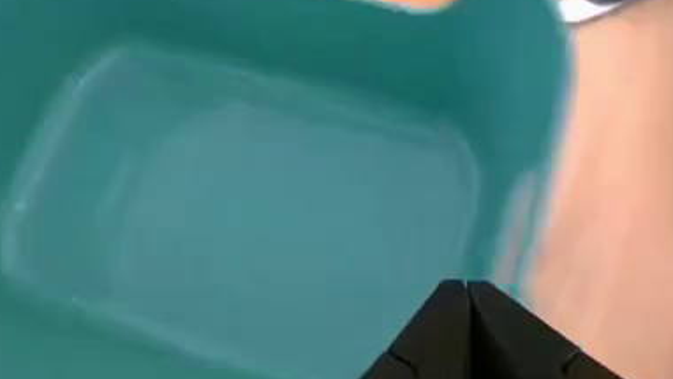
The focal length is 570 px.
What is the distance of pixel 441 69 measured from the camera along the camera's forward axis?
26.0cm

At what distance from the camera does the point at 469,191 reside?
0.925 feet

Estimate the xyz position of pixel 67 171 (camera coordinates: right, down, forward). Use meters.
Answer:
(-0.138, -0.009, 0.319)

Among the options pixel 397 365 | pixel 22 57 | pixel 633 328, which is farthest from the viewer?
pixel 22 57

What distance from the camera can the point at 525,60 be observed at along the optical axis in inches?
8.13

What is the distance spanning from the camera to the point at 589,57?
29.8cm

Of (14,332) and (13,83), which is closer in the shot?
(14,332)

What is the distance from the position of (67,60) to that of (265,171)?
0.123 metres

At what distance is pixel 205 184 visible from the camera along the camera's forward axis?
0.306 m

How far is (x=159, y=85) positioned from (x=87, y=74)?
0.041 metres

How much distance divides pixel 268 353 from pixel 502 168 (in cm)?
14.1

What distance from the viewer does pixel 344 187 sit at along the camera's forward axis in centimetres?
29.3

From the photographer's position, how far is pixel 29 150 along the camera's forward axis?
32.3 centimetres

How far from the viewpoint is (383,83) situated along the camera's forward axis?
0.289m

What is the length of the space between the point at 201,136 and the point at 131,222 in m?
0.057

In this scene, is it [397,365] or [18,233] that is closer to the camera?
[397,365]

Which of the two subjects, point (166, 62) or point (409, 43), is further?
point (166, 62)

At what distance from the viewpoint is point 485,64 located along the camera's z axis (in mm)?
236

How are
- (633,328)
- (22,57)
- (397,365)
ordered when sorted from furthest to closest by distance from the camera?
1. (22,57)
2. (633,328)
3. (397,365)

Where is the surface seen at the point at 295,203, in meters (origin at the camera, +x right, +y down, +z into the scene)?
(-0.020, 0.007, 0.295)

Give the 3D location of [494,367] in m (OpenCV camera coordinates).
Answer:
(0.022, 0.024, 0.075)

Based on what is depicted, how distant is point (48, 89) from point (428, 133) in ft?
0.664

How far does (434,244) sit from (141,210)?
0.150 meters
